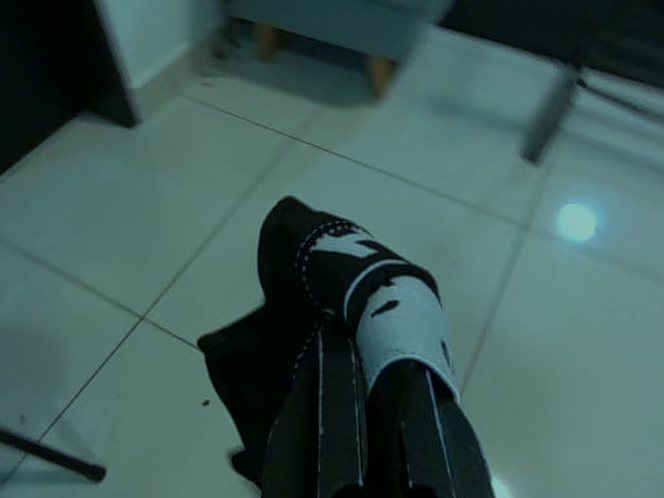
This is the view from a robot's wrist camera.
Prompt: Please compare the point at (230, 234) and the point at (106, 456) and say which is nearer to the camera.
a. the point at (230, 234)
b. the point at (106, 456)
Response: b

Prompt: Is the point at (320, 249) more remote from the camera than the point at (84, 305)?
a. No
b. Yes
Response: a

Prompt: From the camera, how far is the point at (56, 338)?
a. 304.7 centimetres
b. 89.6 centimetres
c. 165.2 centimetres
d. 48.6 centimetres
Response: b

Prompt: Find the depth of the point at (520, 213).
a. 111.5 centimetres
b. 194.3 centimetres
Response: a

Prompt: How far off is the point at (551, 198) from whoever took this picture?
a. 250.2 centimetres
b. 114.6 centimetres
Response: b

